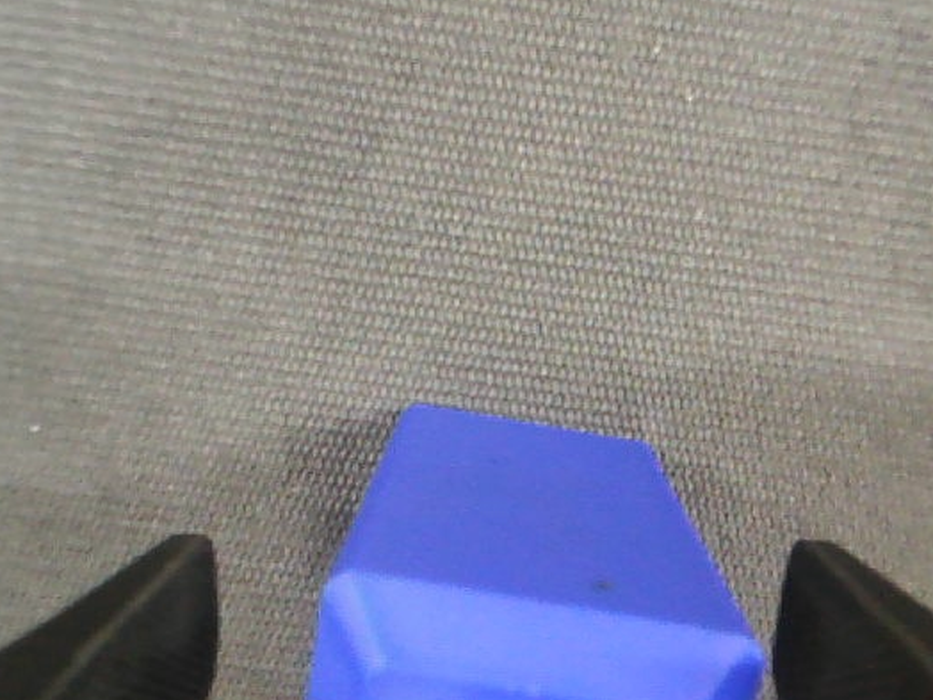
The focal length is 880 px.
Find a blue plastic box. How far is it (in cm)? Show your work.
Pixel: (540, 661)
Edge pixels: (321, 615), (757, 687)
Size in the image = √((757 - 321)² + (687 - 615)²) = 442 px
Real size ≈ 4.6 cm
Distance = focal length · real size / size in the image = 880 · 4.6 / 442 = 9.2 cm
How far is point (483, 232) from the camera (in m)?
0.155
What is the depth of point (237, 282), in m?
0.157
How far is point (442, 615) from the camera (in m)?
0.089
